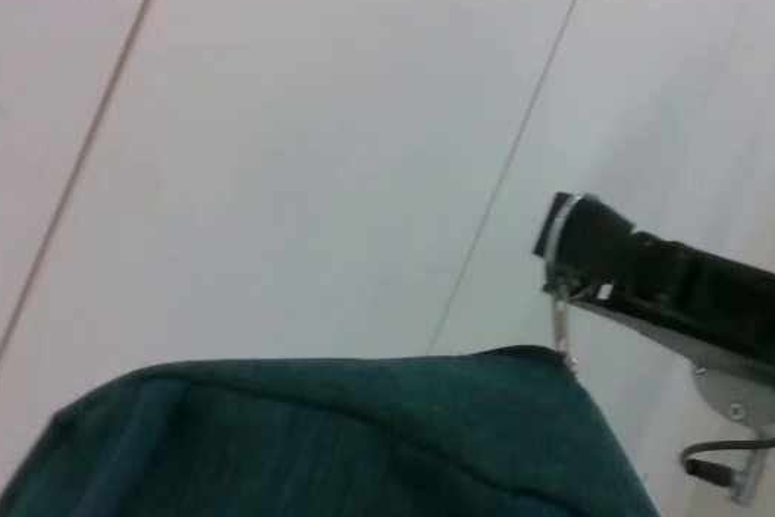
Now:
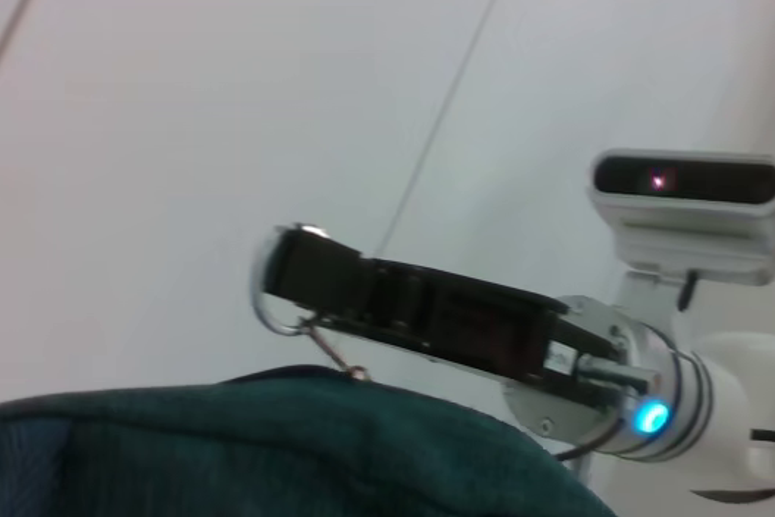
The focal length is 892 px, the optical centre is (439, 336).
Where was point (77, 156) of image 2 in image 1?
[213, 151]
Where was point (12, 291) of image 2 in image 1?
[159, 282]
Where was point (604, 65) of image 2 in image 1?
[715, 25]
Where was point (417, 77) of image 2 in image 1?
[528, 51]
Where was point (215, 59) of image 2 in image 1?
[336, 48]
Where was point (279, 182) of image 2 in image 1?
[397, 165]
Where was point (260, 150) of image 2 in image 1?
[379, 135]
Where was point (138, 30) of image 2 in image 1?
[266, 25]
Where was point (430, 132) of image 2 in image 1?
[541, 106]
